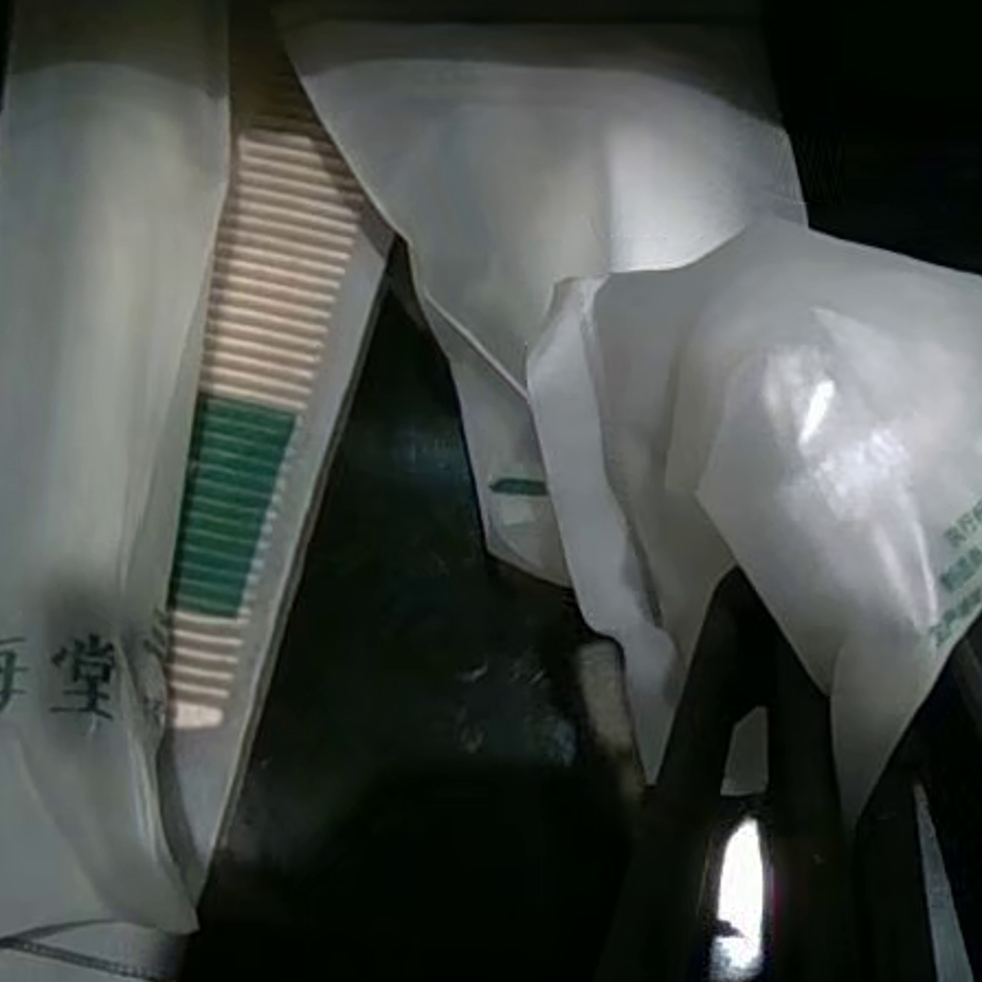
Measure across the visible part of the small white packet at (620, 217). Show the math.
Actual size ~ 5.3 cm
Opposite edges: (422, 298), (789, 149)
Size in the image = sqrt((789 - 422)**2 + (298 - 149)**2) = 396 px
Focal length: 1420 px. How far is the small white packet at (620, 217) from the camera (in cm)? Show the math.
Depth = focal length * actual size / size in the image = 1420 * 5.3 / 396 = 19.0 cm
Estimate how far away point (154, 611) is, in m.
0.172
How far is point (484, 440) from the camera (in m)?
0.191
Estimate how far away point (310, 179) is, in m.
0.194
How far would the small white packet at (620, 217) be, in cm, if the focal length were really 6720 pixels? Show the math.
Depth = focal length * actual size / size in the image = 6720 * 5.3 / 396 = 89.9 cm
